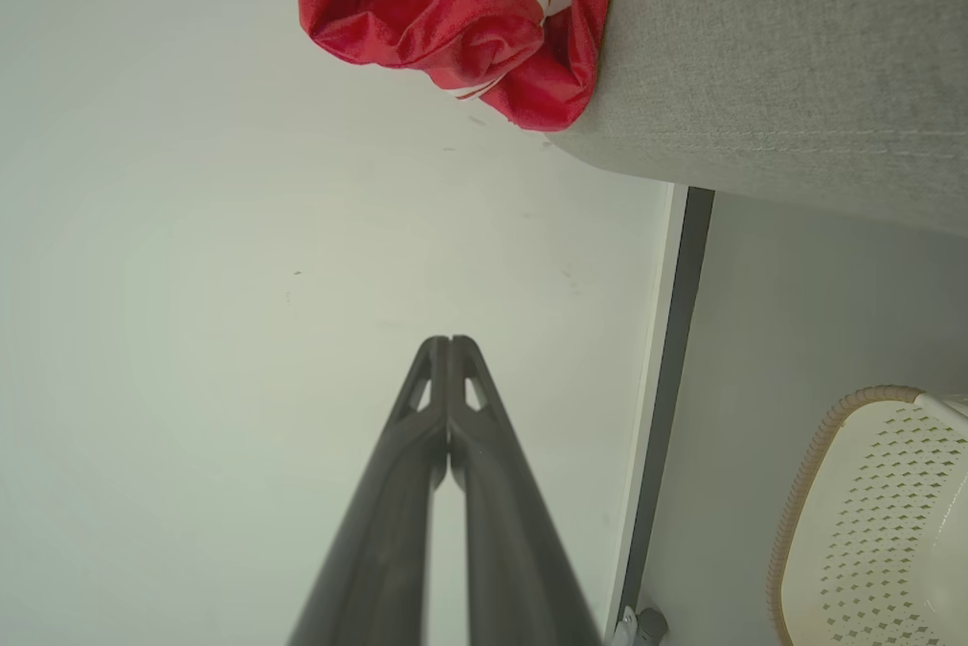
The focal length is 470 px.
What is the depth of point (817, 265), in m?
0.514
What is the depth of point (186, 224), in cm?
58.4
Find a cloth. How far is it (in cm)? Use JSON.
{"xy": [486, 21], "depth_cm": 20.5}
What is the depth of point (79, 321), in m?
0.612
